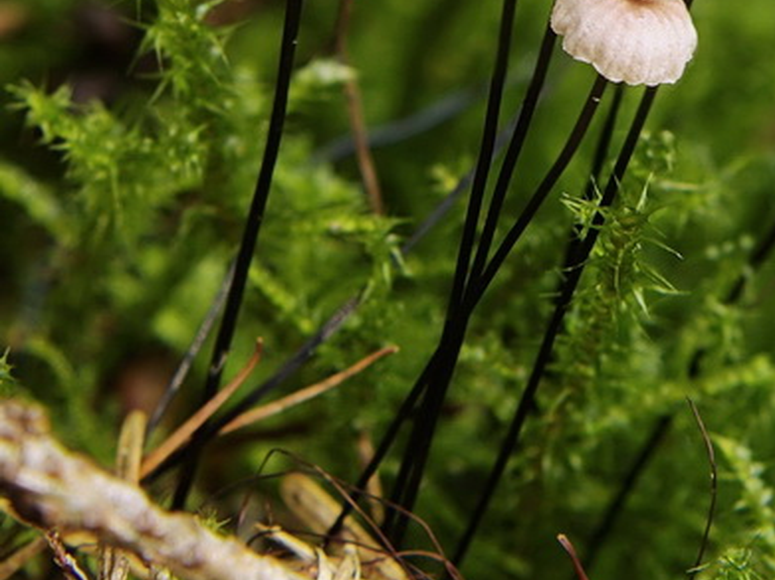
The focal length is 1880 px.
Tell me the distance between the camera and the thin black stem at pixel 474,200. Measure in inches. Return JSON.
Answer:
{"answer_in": 4.1}
